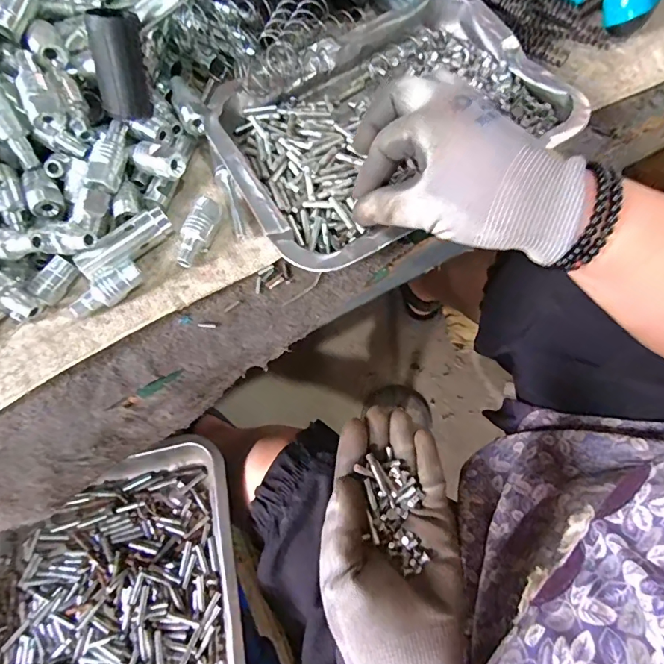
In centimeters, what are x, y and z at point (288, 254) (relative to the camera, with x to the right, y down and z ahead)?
(-2.9, -5.2, 29.4)

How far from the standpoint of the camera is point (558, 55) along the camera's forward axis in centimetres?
36.4

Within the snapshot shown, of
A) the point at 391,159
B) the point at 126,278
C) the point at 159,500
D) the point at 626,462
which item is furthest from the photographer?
the point at 159,500

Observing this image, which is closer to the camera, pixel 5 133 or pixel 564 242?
pixel 564 242

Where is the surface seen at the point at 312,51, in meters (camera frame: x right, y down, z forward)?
(-0.015, -0.223, 0.350)

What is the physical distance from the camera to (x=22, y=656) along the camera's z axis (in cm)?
38.8

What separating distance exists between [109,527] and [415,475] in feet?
1.01

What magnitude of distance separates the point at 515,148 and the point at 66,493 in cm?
35.5

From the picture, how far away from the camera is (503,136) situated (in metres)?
0.23

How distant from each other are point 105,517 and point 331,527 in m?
0.27

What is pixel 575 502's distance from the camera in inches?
13.44

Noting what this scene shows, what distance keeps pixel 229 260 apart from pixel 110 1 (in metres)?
0.24

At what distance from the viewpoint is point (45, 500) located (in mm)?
296

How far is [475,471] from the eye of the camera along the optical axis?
452 mm

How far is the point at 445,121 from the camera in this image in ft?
0.78

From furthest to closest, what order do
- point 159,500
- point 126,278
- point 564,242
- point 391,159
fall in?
1. point 159,500
2. point 126,278
3. point 391,159
4. point 564,242

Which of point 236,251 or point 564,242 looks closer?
point 564,242

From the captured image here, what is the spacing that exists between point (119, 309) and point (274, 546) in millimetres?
230

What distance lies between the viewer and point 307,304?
0.31 metres

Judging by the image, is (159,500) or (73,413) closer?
(73,413)

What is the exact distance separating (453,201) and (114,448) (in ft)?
0.90

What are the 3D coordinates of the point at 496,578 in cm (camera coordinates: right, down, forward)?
(12.6, 19.0, 33.8)

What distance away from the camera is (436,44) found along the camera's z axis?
38.5 cm
